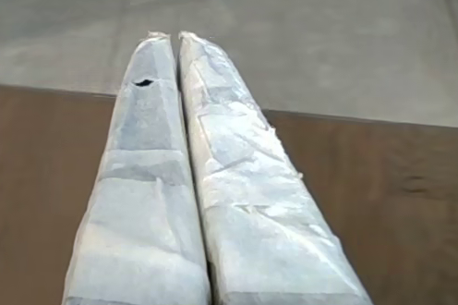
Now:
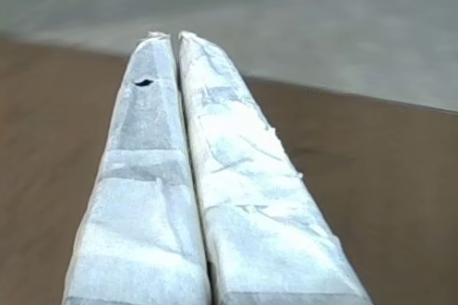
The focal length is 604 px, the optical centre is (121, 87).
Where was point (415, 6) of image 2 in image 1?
[283, 9]
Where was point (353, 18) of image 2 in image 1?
[221, 26]
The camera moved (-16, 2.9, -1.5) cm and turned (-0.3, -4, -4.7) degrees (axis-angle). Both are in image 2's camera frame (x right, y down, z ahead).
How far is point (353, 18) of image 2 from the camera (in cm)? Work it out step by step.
Same point in image 1: (221, 26)
Lens distortion: small
With the camera's turn undone = (221, 26) rotated by (0.3, 4, 4.7) degrees = (270, 32)
Shift in x = 270 - 353 = -83 px
Pixels from centre = 270 - 121 = 149 px
Depth = (focal length × move right - pixels from centre × move ahead) / shift = (604 × (-16) - 149 × (-1.5)) / (-83) = (-9664 - (-223.5)) / (-83) = -9440.5 / (-83) = 113.7 cm
